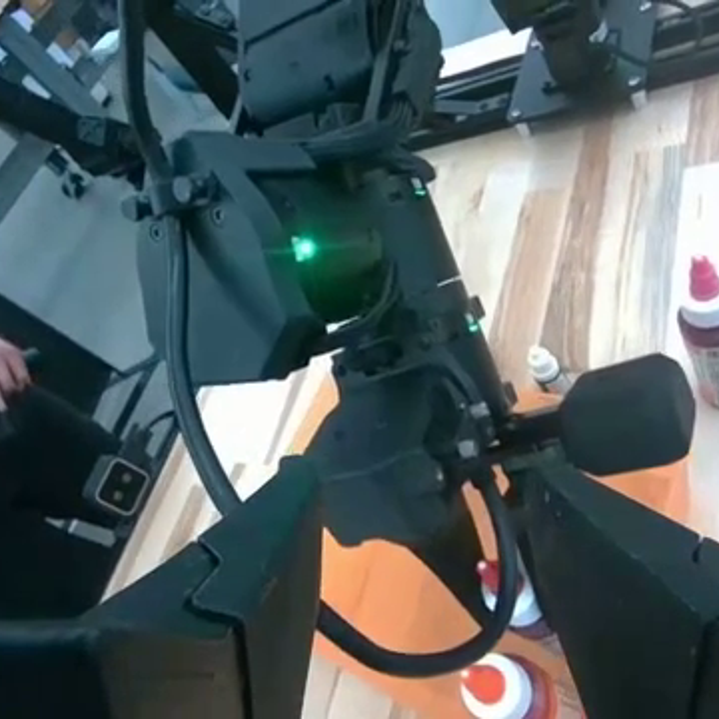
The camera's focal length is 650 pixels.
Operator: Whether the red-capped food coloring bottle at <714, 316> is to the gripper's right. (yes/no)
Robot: yes
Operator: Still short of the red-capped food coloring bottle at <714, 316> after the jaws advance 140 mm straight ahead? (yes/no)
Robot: yes
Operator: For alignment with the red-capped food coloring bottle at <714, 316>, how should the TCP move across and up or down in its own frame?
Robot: 166 mm to the right, 36 mm down
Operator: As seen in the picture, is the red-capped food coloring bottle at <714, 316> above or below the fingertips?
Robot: above
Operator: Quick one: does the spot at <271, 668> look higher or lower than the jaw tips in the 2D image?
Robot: lower
